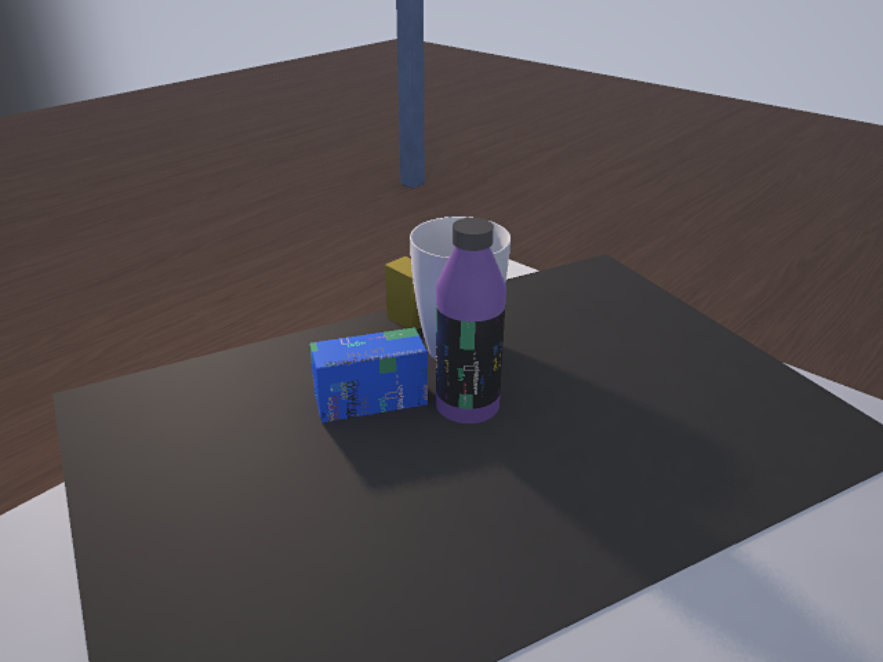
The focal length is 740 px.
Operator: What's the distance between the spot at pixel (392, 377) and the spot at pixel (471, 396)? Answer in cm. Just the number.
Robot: 6.6
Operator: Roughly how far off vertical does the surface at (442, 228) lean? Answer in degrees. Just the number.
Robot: 1
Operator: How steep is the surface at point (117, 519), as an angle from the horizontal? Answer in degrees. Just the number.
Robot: 0
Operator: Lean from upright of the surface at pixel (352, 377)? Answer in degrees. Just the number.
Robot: 0
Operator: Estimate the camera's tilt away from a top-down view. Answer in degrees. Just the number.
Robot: 58
